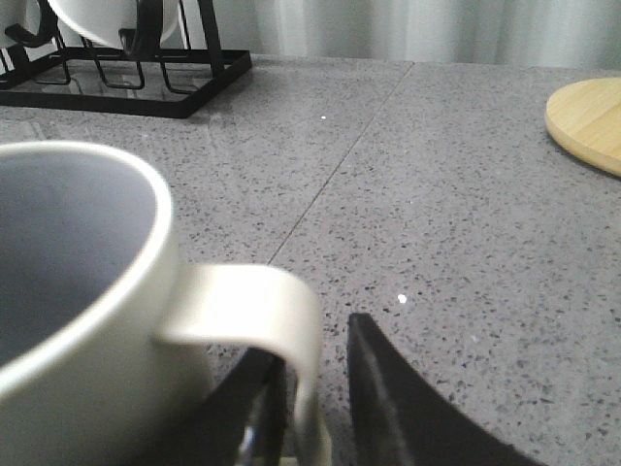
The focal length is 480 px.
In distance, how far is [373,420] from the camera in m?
0.086

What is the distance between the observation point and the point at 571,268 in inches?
7.99

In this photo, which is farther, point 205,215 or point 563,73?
point 563,73

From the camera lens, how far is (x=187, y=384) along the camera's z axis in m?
0.090

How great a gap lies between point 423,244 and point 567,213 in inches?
2.95

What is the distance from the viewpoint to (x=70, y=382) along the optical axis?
6.3 centimetres

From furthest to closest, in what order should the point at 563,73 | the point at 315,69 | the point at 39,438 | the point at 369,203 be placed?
1. the point at 315,69
2. the point at 563,73
3. the point at 369,203
4. the point at 39,438

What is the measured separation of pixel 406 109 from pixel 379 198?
12.2 cm

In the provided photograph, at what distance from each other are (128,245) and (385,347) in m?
0.061

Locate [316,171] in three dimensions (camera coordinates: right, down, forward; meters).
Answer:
(0.005, -0.030, 0.284)

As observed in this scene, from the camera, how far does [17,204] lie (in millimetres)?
110

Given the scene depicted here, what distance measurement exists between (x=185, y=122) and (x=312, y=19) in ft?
0.680

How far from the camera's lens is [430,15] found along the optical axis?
0.446 meters

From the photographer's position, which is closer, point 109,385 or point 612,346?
point 109,385

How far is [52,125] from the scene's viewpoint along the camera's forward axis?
1.194 ft

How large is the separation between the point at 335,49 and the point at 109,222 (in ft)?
1.421

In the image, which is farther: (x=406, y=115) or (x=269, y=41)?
(x=269, y=41)

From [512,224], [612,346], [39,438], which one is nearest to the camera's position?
[39,438]

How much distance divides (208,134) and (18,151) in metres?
0.235

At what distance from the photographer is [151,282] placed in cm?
7.3

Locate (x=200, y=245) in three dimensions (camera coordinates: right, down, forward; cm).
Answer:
(-5.2, 1.1, 23.3)

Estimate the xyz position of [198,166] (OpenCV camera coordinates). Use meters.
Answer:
(-0.068, -0.034, 0.298)

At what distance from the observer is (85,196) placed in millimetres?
106
